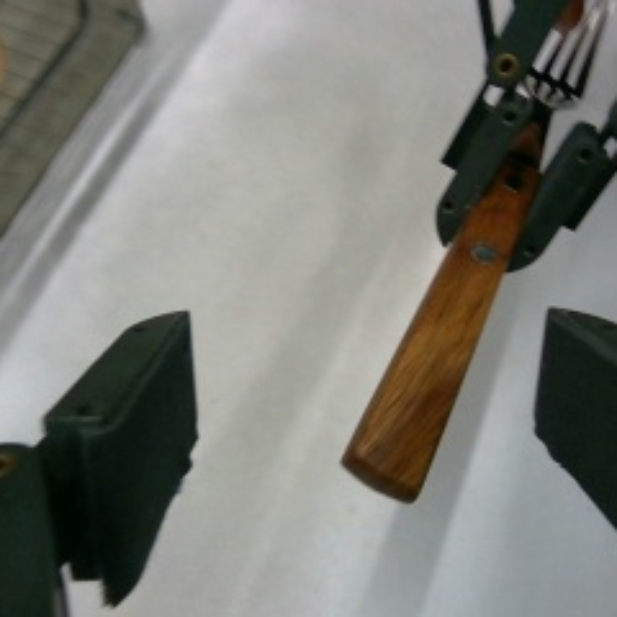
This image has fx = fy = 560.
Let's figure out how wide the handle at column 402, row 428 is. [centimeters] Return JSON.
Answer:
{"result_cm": 1.4}
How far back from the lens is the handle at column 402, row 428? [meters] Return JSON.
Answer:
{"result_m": 0.110}
